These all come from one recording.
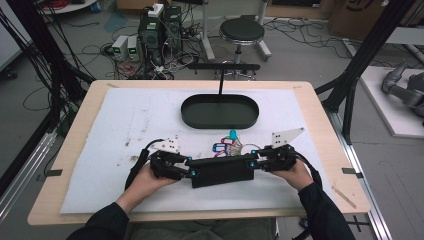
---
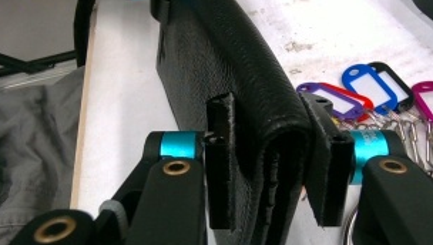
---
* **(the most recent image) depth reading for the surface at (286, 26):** 10.7 inches
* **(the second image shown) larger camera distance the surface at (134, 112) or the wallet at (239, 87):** The surface at (134, 112)
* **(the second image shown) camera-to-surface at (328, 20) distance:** 10.5 inches
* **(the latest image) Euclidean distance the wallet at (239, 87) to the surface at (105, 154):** 5.7 inches
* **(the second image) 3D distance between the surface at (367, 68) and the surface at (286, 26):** 3.5 inches
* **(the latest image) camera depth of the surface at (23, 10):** 68.4 inches
